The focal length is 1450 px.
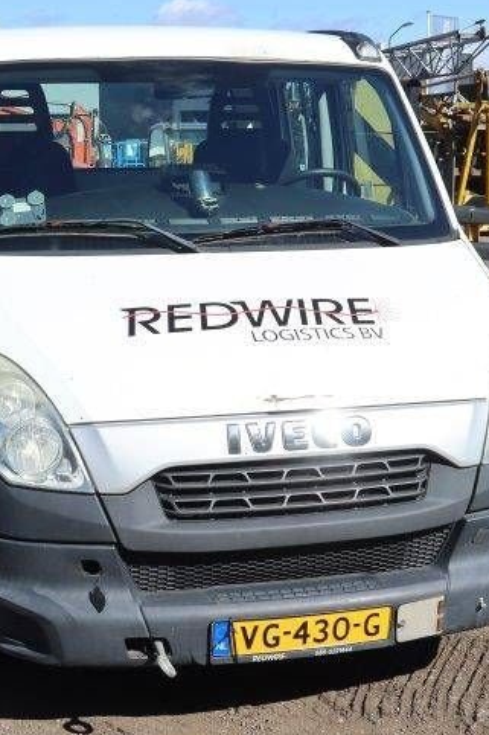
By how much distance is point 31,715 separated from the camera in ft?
15.8

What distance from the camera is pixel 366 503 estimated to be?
4.40 metres

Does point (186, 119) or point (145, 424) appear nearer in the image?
point (145, 424)

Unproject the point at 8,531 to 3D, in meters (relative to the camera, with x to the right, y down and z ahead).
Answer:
(-0.70, 0.49, 4.27)

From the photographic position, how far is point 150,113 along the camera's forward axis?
557cm

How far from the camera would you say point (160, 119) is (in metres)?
5.56

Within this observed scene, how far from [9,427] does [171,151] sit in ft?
5.31

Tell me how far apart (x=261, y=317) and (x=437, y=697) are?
4.82ft

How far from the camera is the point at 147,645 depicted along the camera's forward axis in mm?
4299

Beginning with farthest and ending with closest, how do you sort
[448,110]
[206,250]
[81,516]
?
[448,110] → [206,250] → [81,516]

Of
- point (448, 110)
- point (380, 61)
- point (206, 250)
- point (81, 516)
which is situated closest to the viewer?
point (81, 516)

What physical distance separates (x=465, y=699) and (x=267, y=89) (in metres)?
2.44

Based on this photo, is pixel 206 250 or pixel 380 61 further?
pixel 380 61

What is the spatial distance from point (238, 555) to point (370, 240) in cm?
146

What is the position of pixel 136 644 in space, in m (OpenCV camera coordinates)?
(-0.32, 0.82, 4.30)

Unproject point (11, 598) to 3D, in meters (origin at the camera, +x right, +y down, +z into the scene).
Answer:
(-0.70, 0.69, 4.30)

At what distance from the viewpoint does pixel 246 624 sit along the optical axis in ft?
14.1

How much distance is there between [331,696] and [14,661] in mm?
1149

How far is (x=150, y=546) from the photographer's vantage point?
13.9 feet

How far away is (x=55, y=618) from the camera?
14.0 feet

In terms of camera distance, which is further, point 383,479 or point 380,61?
point 380,61

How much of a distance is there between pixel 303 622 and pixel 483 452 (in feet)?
2.58

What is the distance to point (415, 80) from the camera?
63.6 ft
